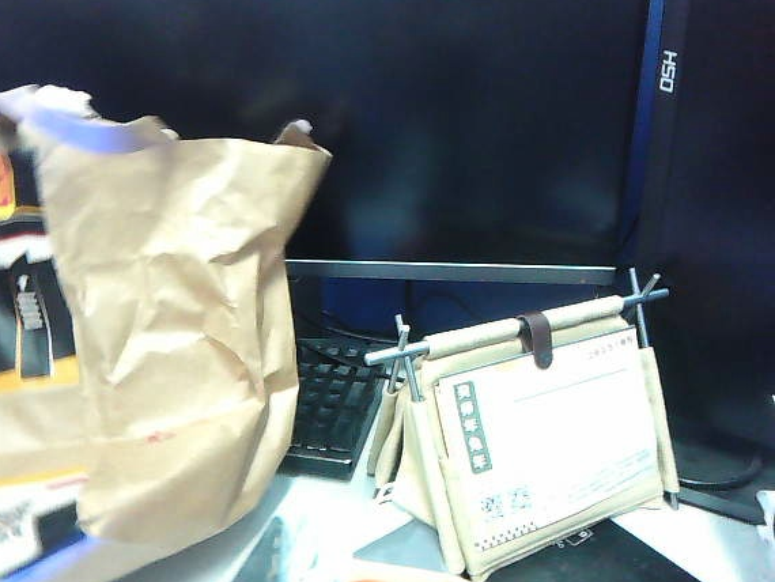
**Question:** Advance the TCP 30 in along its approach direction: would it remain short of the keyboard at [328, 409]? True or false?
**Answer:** false

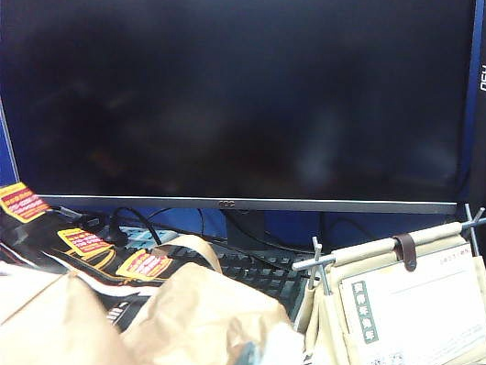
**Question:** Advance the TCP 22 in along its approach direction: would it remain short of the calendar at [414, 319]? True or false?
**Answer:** false

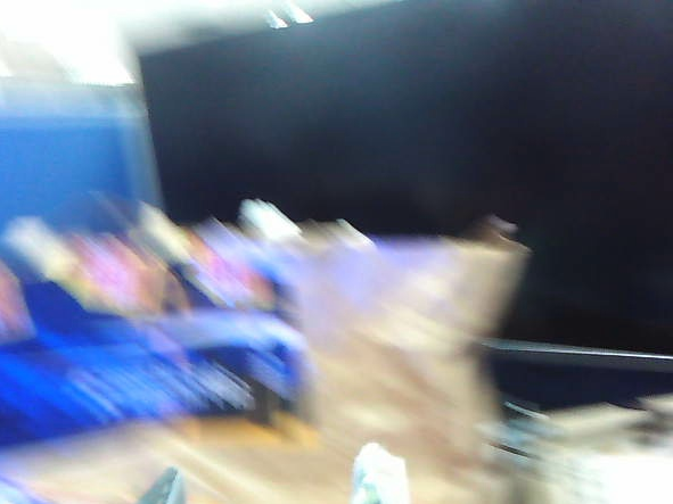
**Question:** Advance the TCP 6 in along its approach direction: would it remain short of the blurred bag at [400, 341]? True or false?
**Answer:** true

